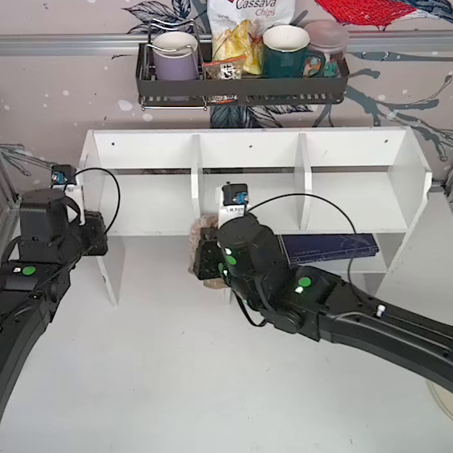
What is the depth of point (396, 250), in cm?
87.9
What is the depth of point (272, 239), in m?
0.576
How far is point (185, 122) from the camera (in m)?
1.162
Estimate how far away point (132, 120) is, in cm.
113.1
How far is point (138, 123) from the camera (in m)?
1.141
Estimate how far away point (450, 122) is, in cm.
116.6
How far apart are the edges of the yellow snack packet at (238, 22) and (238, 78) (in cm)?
9.5
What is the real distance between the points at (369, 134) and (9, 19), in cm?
73.6
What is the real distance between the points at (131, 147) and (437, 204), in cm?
83.0
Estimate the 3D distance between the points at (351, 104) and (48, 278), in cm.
84.2
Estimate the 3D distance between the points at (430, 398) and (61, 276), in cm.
71.7
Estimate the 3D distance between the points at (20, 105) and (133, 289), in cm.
50.6
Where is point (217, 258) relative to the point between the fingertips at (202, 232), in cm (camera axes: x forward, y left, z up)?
-10.3, -2.3, -3.8
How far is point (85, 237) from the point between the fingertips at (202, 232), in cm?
19.1
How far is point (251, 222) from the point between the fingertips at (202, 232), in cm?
20.8
